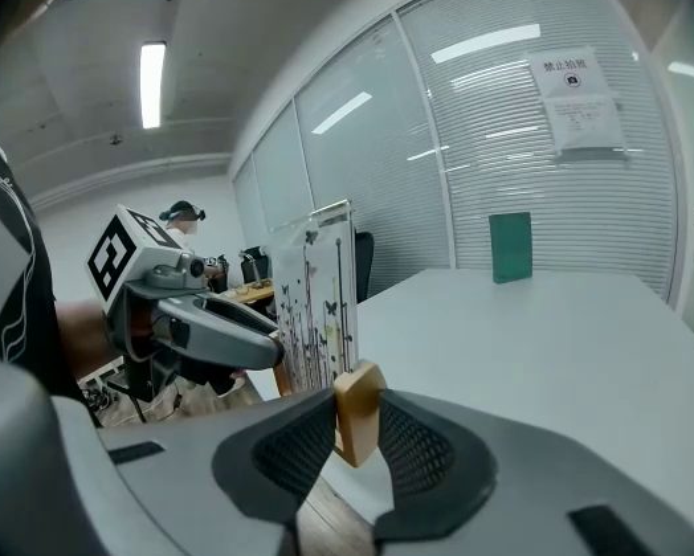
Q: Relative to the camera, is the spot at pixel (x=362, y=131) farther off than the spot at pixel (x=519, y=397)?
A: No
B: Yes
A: B
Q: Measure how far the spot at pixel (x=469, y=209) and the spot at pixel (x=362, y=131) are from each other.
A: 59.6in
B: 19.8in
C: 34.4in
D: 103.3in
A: C
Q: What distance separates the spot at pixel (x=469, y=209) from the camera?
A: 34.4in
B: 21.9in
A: A
